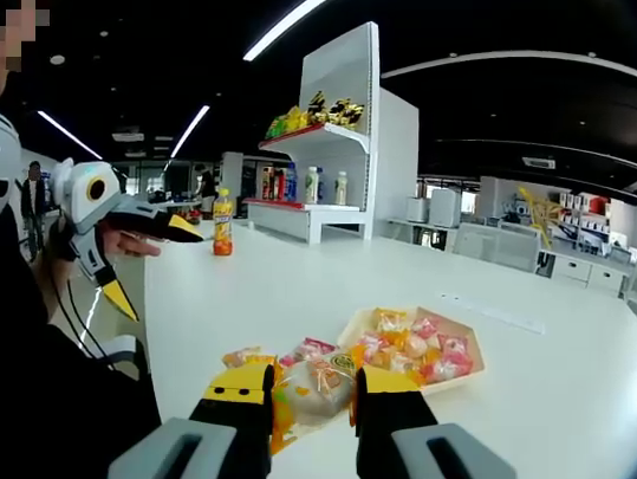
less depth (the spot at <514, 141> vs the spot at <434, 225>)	the spot at <434, 225>
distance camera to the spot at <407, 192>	3.3 m
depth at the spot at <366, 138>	1.2 m
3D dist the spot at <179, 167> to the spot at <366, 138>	6.2 m
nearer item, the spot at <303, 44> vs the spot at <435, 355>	the spot at <435, 355>
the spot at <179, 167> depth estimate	5.7 m
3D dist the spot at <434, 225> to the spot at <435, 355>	2.5 m
